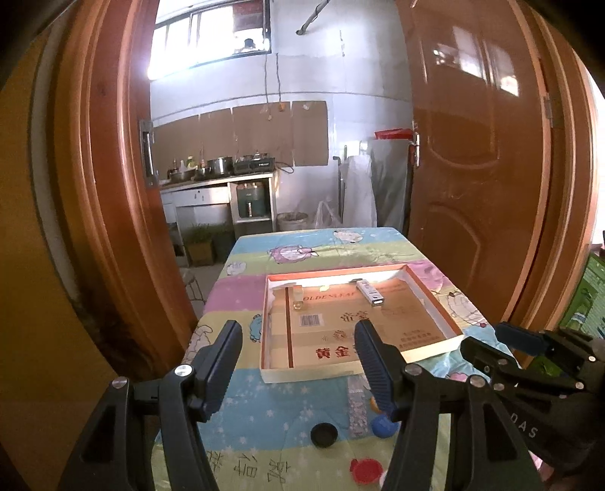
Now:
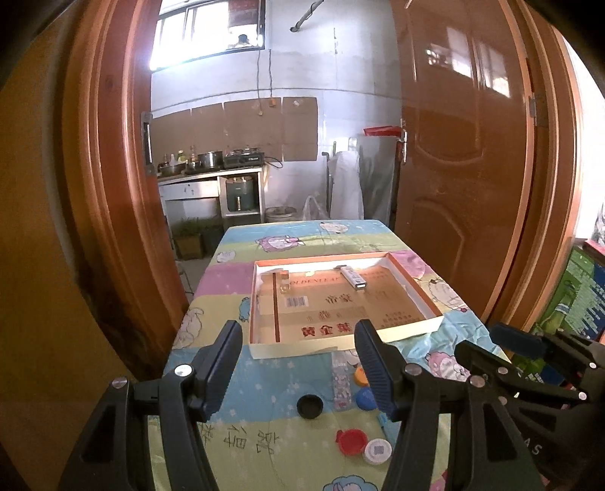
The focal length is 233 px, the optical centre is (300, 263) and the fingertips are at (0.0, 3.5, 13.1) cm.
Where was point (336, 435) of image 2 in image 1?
[351, 464]
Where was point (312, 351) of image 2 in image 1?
[327, 374]
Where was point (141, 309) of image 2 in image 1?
[145, 329]
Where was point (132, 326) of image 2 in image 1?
[137, 347]
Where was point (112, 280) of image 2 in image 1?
[112, 298]
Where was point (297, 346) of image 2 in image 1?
[311, 369]
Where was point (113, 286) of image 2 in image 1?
[114, 305]
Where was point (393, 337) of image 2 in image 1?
[412, 358]
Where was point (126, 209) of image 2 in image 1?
[124, 223]
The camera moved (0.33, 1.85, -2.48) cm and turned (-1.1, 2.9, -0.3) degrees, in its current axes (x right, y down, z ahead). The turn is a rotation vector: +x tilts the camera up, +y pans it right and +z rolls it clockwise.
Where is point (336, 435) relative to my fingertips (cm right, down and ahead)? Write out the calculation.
Same point in image 1: (351, 464)
Lens distortion: too large to triangulate
Estimated depth ≈ 20.1 cm
Right of the camera ≈ 4.0 cm
Down from the camera ≈ 18.8 cm
From the fingertips = (right, down, depth) − fingertips = (4.0, 18.8, 20.1) − (0.0, 3.5, 13.1) = (4.0, 15.3, 7.0) cm
Would closing now pinch that exact spot? no
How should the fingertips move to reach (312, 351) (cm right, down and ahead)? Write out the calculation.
Same point in image 1: (327, 374)
Lens distortion: too large to triangulate
Estimated depth ≈ 30.1 cm
Right of the camera ≈ 1.7 cm
Down from the camera ≈ 11.9 cm
From the fingertips = (right, down, depth) − fingertips = (1.7, 11.9, 30.1) − (0.0, 3.5, 13.1) = (1.7, 8.4, 17.0) cm
Would closing now pinch that exact spot? no
